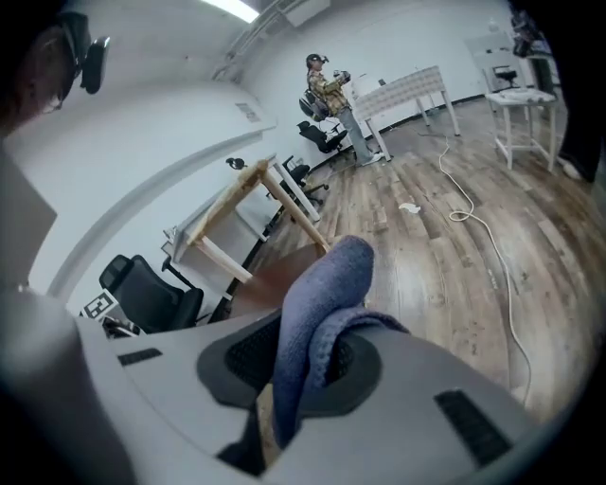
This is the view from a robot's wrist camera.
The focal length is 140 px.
Let me know whether the seat seen at (285, 276) is farther from the camera than 0.92 meters. (yes/no)
Answer:
No.
Based on this photo, what's the distance between point (341, 230) and the cloth seen at (317, 314), in m?
Answer:
1.056
Checking: how far is point (366, 163) from my camera right now, in m?
Answer:
1.605
The cloth seen at (317, 314) or point (279, 193): which one is nearer the camera?
Answer:
cloth seen at (317, 314)
How much is the distance from the seat seen at (285, 276) to point (344, 188), in m?
Answer:
1.493
If I'm looking through this camera, how far away is point (344, 188), in m?
Answer:
1.562
What's the camera depth reading for point (196, 127), in m?
Answer:
1.391
From this vantage point, how far off is point (351, 220), in m?
Answer:
1.072
